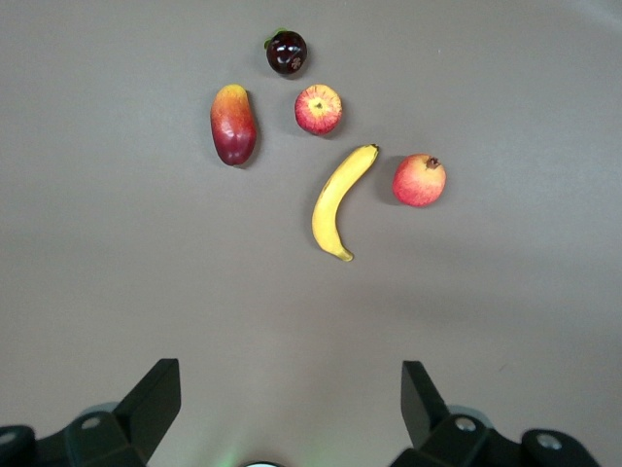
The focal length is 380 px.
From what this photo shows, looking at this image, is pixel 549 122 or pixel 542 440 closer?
pixel 542 440

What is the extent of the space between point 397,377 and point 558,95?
53.0 centimetres

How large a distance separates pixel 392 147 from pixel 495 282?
287 millimetres

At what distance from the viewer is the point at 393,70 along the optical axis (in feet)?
1.928

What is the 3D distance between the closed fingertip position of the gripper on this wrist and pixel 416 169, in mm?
440

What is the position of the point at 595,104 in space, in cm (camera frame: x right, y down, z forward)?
(43.6, -20.7, 58.0)

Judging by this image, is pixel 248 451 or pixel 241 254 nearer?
pixel 241 254

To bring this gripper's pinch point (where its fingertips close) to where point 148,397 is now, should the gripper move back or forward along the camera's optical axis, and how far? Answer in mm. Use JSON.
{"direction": "back", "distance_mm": 43}

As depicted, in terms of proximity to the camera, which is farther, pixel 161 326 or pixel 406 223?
pixel 161 326

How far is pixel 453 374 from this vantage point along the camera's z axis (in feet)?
2.181

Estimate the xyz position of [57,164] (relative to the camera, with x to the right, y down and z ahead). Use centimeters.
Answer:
(-43.9, -12.5, 63.9)

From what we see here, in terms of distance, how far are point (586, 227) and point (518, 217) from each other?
0.366ft

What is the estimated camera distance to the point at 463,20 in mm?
570

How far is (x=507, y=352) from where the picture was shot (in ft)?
2.142

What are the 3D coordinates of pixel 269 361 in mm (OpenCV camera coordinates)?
(-80, 223, 679)

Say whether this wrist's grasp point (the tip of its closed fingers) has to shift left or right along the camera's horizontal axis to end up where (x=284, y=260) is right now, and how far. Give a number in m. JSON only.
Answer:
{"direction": "left", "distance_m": 0.041}

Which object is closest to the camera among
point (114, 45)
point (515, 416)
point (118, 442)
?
point (118, 442)

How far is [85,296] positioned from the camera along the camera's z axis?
0.676 metres

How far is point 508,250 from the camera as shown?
62.4 centimetres

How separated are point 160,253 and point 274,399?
1.098ft

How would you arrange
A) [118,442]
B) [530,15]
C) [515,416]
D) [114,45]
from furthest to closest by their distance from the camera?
[515,416] → [114,45] → [530,15] → [118,442]

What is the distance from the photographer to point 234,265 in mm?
654

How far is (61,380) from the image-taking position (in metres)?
0.705

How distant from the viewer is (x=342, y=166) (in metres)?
0.584

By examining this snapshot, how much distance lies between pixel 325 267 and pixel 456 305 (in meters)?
0.235

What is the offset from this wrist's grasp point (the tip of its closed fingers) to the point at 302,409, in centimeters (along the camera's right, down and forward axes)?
(-1.1, 25.3, 52.7)

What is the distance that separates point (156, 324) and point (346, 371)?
35.2 cm
